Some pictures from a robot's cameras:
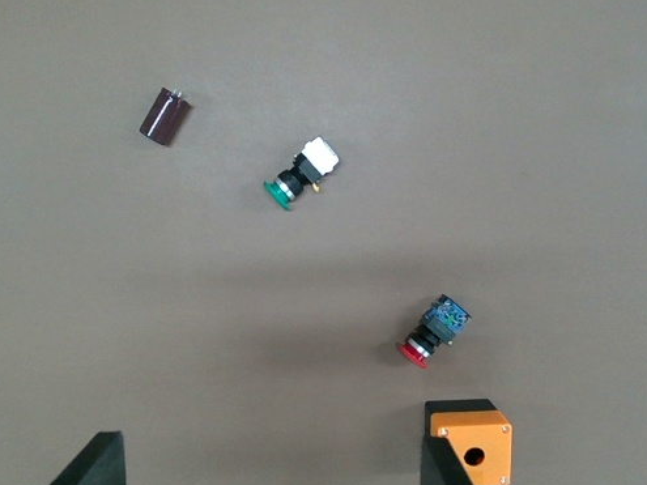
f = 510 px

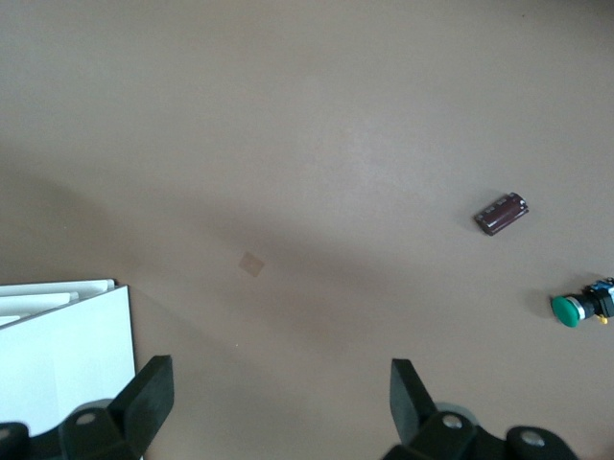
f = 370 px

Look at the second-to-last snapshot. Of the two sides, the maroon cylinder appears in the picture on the left.
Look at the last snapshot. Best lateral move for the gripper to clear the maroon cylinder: left.
